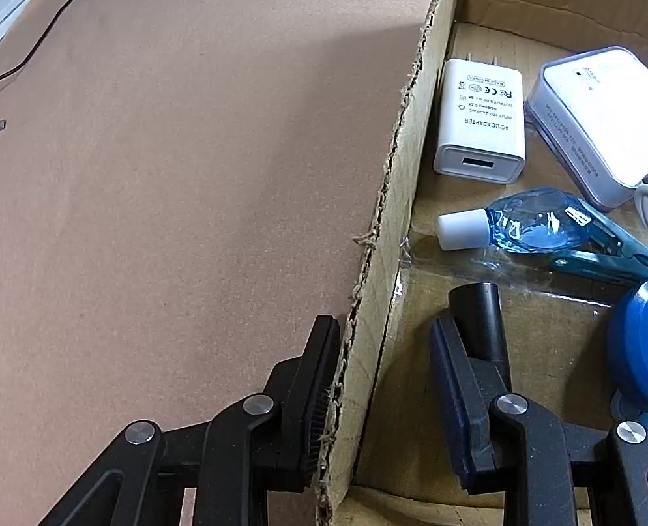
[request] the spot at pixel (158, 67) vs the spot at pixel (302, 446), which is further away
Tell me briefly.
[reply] The spot at pixel (158, 67), I'd say.
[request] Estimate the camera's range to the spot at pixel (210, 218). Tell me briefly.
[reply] 0.161 m from the camera.
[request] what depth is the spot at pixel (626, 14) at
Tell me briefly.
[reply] Its depth is about 0.148 m.
